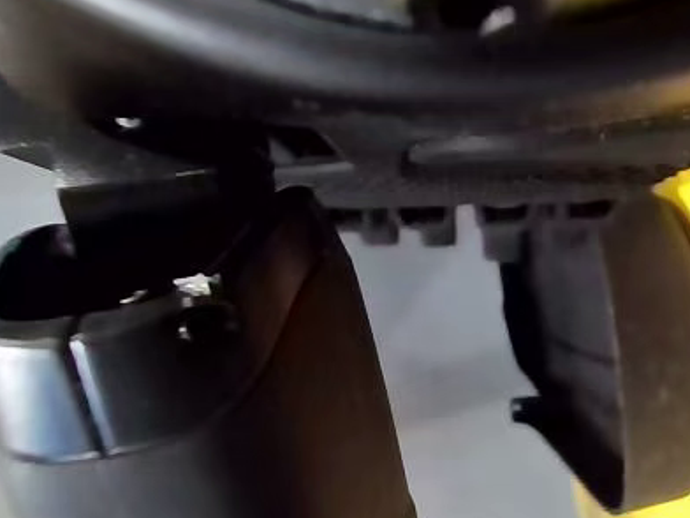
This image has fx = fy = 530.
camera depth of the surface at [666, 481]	0.181 m
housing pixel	[641, 358]
